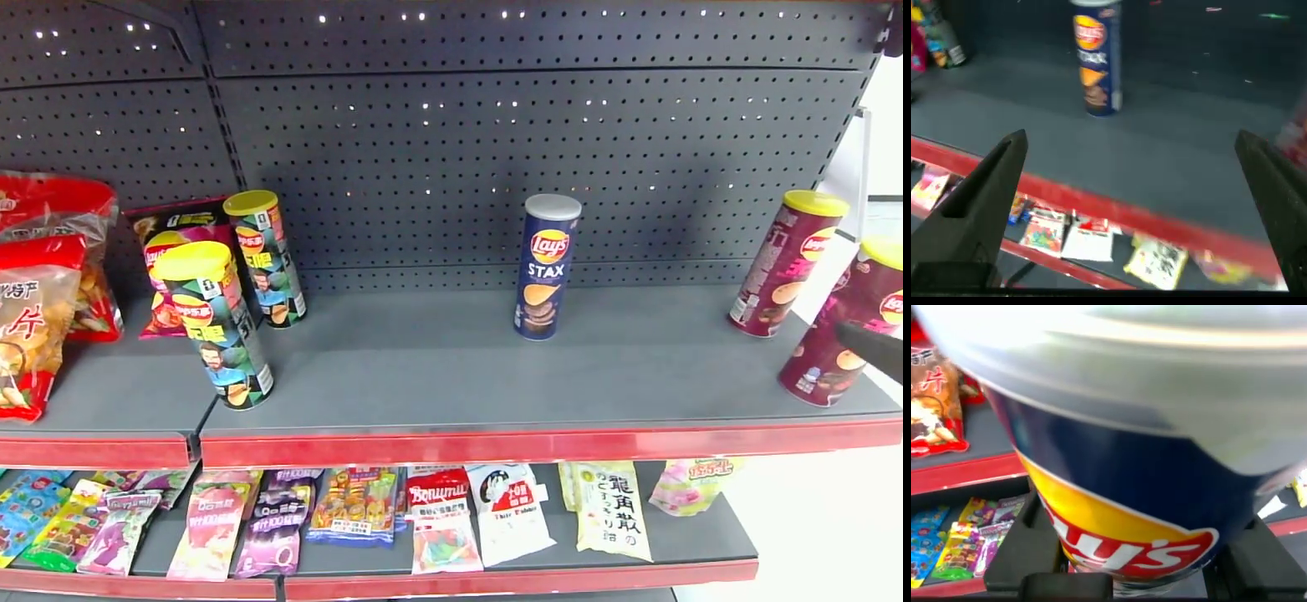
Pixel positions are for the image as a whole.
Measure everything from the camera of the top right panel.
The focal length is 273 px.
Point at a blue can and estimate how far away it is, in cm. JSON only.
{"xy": [1096, 61], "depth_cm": 41.2}
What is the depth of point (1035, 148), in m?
0.46
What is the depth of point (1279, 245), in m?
0.09
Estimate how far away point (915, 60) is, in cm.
62.8
